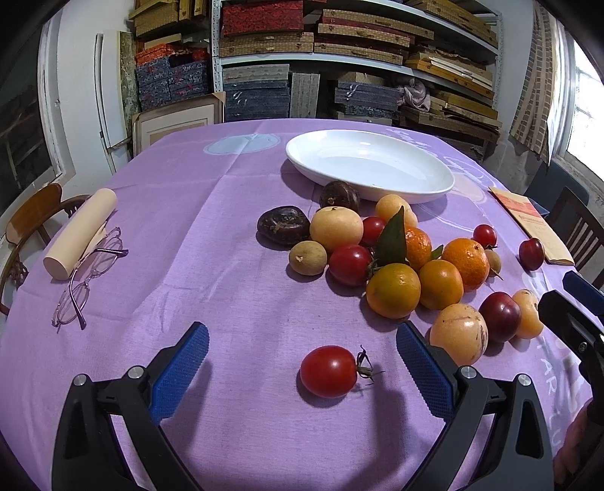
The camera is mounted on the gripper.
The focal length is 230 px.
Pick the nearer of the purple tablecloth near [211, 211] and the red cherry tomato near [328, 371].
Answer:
the red cherry tomato
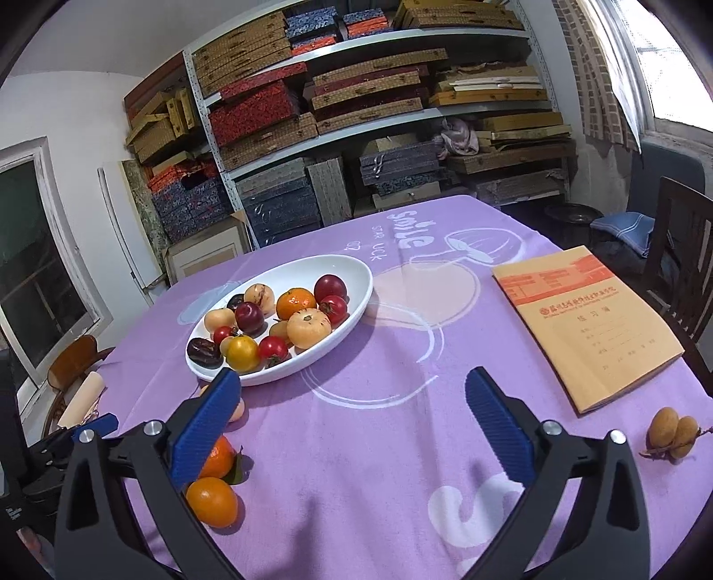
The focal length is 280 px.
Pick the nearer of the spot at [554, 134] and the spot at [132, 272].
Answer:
the spot at [554, 134]
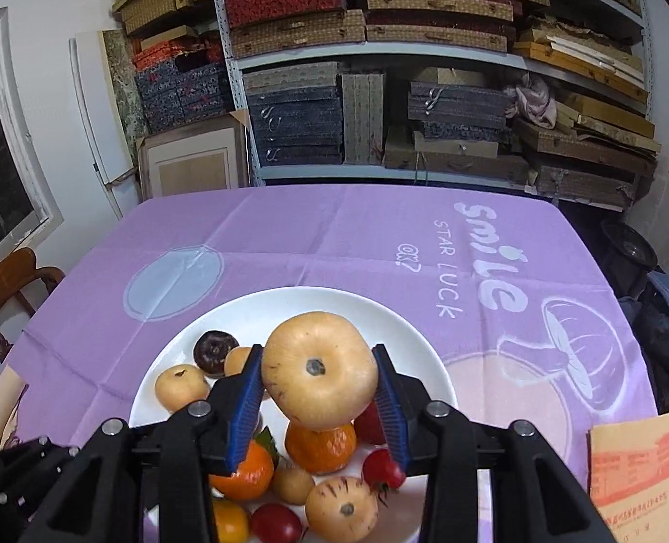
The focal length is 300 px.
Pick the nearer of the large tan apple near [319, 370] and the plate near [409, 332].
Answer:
the large tan apple
